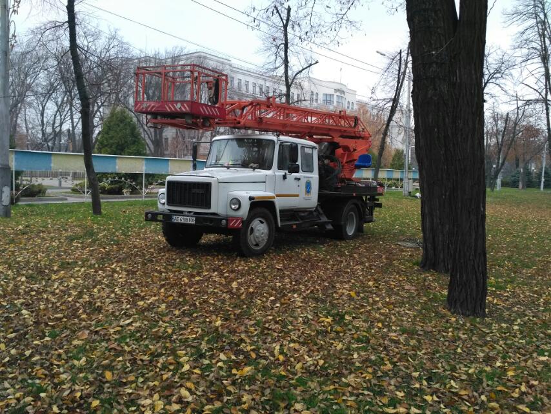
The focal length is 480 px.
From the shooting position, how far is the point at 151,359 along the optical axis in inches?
181

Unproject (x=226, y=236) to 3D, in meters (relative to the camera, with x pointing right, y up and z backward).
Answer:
(-1.17, -0.71, -11.54)

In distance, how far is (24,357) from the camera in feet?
14.9

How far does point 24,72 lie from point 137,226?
33.0 metres

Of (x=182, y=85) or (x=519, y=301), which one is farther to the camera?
(x=182, y=85)

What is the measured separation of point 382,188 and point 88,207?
10.3m

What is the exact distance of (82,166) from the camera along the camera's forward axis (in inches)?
775

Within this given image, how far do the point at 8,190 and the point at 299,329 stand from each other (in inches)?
448

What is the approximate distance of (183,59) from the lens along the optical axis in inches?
1918

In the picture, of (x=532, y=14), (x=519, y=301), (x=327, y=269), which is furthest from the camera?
(x=532, y=14)

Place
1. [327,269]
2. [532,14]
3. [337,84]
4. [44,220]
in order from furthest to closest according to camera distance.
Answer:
[337,84] > [532,14] > [44,220] > [327,269]

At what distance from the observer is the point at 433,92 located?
23.6 feet

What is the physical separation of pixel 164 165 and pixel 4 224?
12254 millimetres

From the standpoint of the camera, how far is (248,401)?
154 inches

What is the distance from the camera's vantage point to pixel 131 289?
6.75 meters

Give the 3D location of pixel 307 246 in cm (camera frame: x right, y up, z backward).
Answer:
(73, -90, -1093)

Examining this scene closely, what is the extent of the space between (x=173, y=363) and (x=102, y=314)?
1667mm

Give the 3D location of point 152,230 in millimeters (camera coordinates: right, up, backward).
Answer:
(-3065, -579, -11969)

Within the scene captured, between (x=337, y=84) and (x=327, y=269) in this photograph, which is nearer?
(x=327, y=269)

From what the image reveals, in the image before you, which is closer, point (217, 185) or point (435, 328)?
point (435, 328)

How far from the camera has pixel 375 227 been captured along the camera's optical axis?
14.6 meters

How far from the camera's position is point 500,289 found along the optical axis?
7.60 metres

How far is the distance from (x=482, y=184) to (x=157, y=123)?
640 cm
